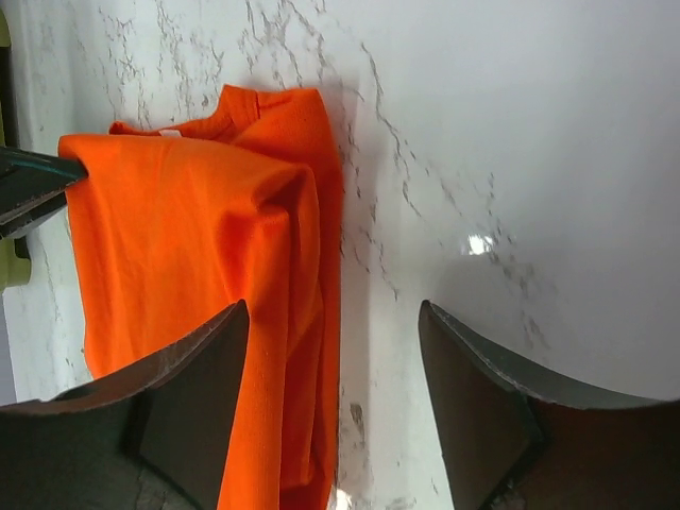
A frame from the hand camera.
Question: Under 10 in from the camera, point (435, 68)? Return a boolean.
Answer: true

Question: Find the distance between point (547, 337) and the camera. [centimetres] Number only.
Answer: 12.7

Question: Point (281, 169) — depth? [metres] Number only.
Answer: 0.154

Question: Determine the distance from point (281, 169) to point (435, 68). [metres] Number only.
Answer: 0.064

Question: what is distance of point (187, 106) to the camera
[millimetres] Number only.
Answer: 239

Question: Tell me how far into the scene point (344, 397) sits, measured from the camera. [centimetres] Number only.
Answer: 18.7

